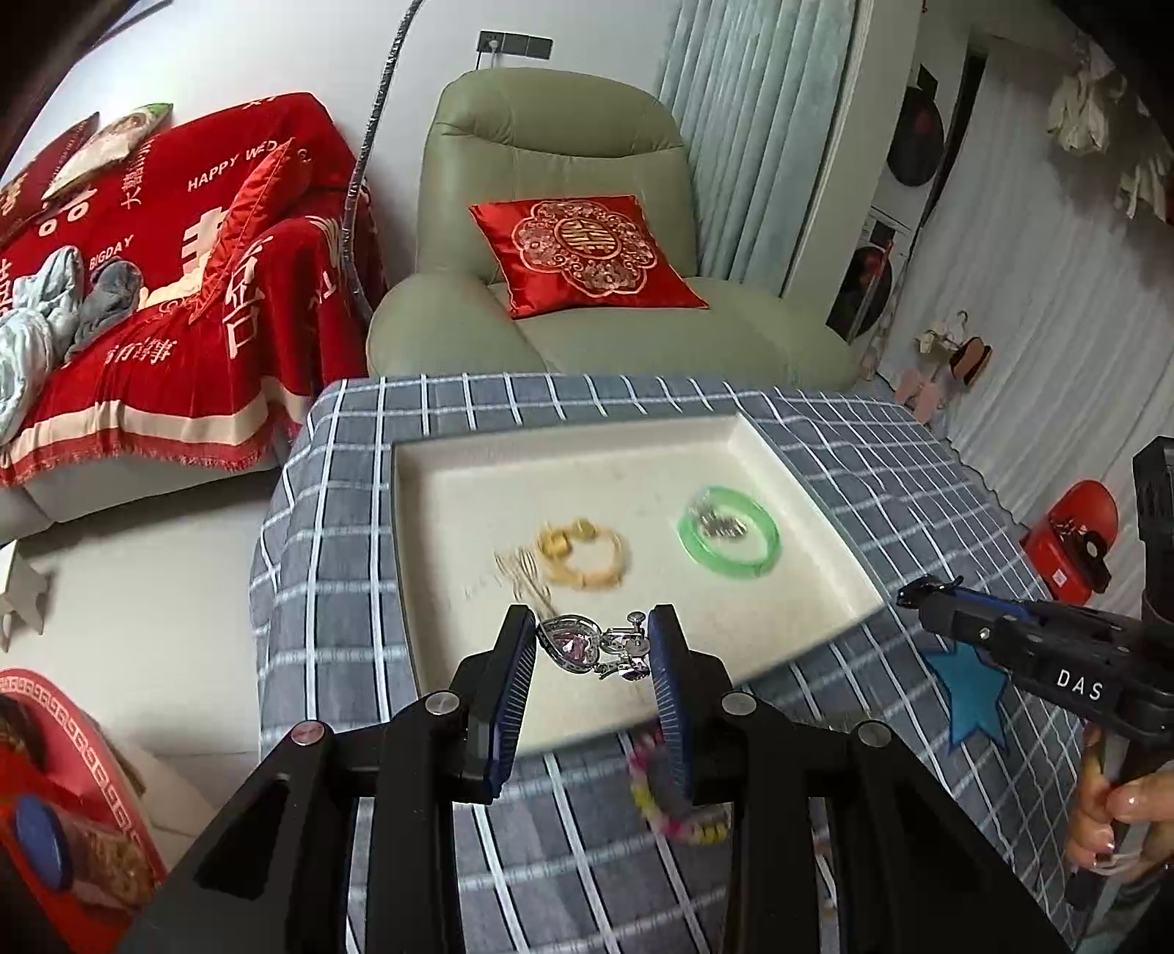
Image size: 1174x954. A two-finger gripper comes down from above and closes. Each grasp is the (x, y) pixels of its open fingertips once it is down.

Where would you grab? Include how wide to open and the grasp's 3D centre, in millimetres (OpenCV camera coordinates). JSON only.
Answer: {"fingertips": [[674, 503], [781, 567]], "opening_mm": 90, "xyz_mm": [96, 23, 311]}

